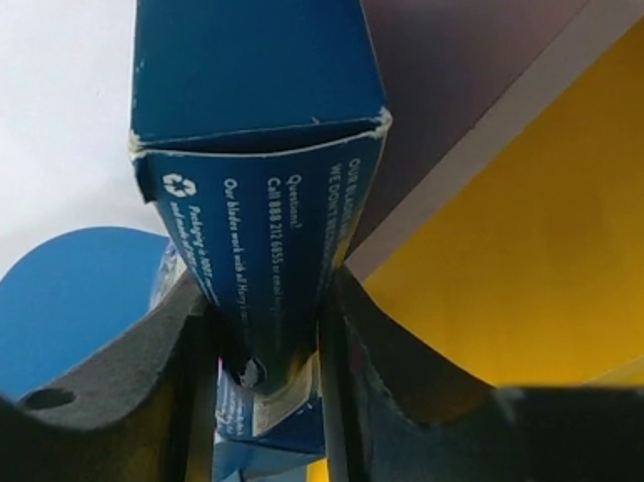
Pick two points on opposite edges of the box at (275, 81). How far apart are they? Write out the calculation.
True size ≈ 3.0 cm
Edges: (134, 81), (379, 81)
Size in the image = 379 - 134 = 245 px
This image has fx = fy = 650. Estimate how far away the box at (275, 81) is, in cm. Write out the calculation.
Distance from the camera = focal length * true size / size in the image = 650 * 3.0 / 245 = 8.0 cm
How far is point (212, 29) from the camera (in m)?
0.085
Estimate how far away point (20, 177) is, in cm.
56.5
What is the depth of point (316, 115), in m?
0.078
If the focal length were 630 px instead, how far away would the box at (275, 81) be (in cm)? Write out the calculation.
Distance from the camera = focal length * true size / size in the image = 630 * 3.0 / 245 = 7.7 cm
